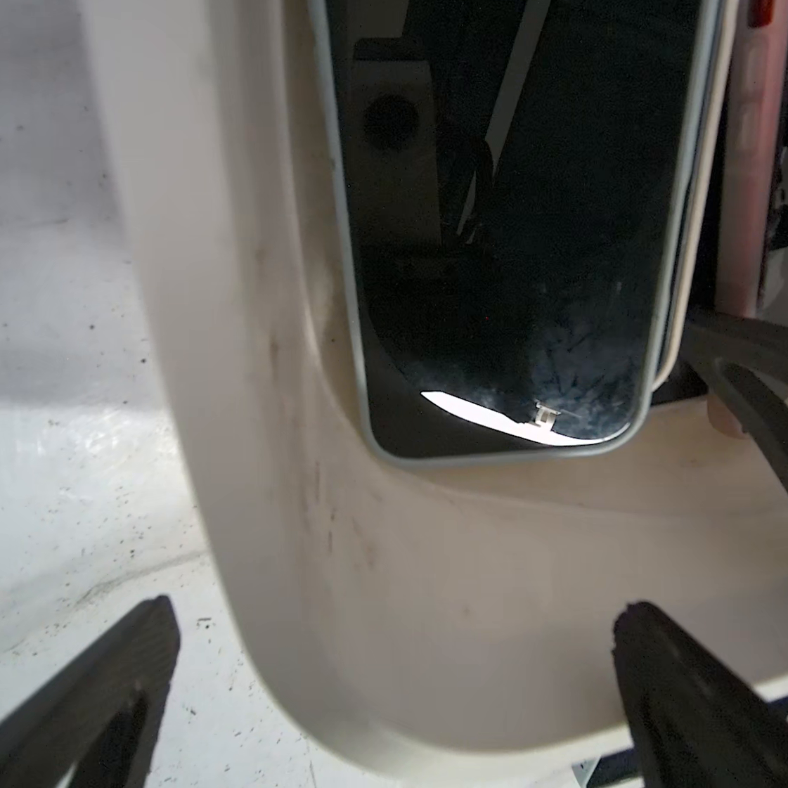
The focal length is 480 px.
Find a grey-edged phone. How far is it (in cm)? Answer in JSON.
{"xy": [498, 199], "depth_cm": 10.4}
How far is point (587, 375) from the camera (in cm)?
12.1
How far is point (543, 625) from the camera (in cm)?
11.0
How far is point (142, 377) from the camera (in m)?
0.122
